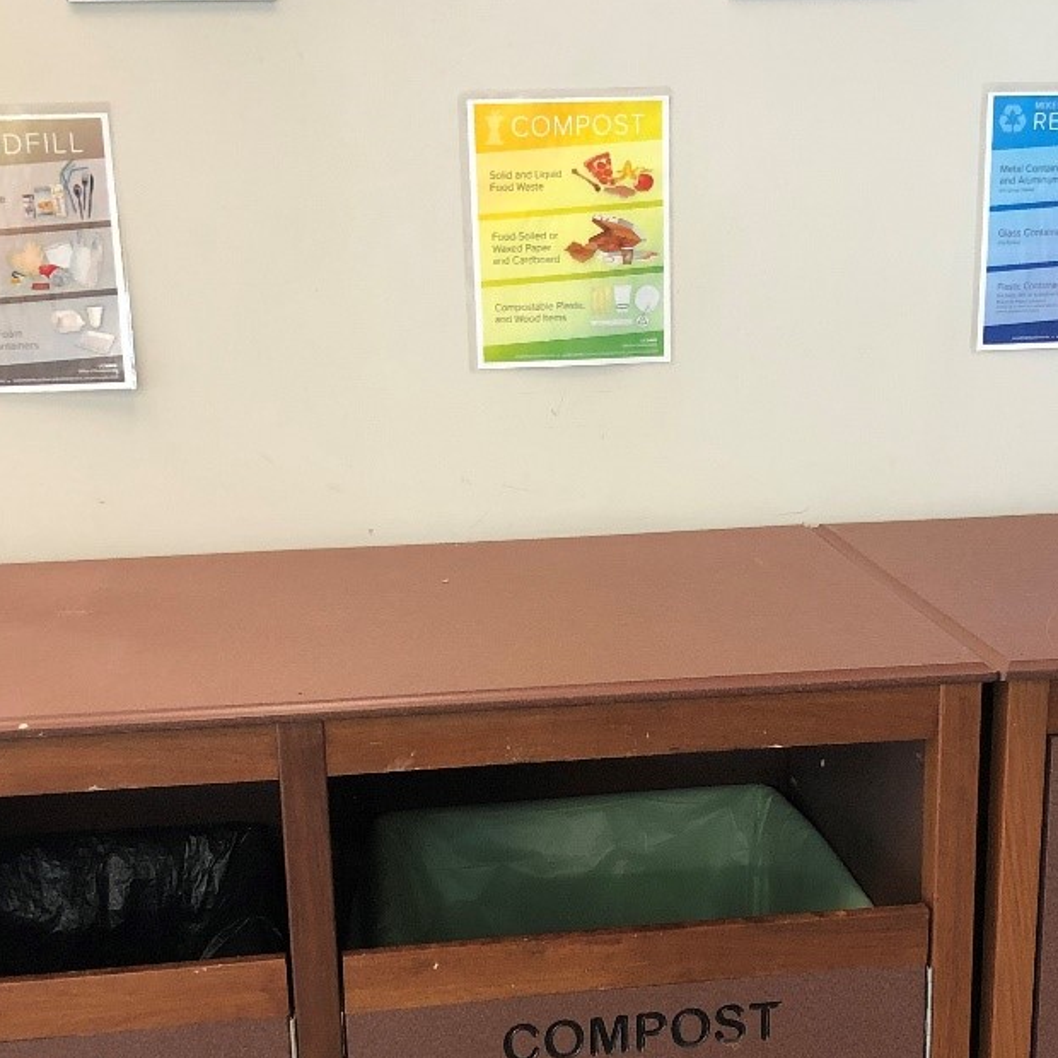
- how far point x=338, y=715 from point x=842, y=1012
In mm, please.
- 517 millimetres.
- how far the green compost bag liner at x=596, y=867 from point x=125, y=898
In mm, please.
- 497 millimetres.
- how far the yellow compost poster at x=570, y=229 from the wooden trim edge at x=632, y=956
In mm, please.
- 841 millimetres.
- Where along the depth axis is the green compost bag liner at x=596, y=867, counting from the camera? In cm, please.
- 241.7 centimetres.
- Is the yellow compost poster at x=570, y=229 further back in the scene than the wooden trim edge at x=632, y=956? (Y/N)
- Y.
